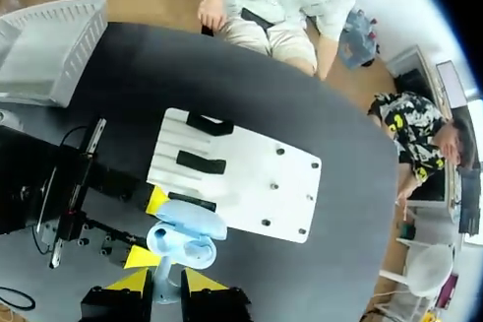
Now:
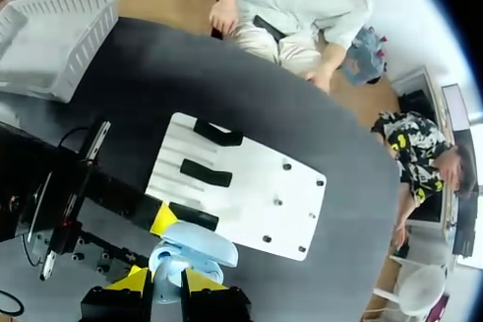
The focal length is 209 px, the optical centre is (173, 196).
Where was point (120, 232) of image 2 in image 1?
[123, 222]
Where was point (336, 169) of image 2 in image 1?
[332, 152]
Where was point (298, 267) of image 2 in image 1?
[299, 250]
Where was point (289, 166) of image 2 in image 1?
[282, 151]
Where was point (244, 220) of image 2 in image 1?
[241, 205]
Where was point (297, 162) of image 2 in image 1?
[290, 147]
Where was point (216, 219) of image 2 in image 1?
[214, 205]
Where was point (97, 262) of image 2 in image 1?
[101, 245]
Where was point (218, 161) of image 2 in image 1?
[212, 151]
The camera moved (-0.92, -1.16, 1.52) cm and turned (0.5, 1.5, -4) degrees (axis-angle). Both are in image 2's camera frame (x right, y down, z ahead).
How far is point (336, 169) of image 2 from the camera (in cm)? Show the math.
Same point in image 1: (332, 152)
Lens distortion: too large to triangulate
Estimated depth ≈ 31.8 cm
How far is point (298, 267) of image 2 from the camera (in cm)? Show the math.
Same point in image 1: (299, 250)
Lens distortion: too large to triangulate
Estimated depth ≈ 31.3 cm
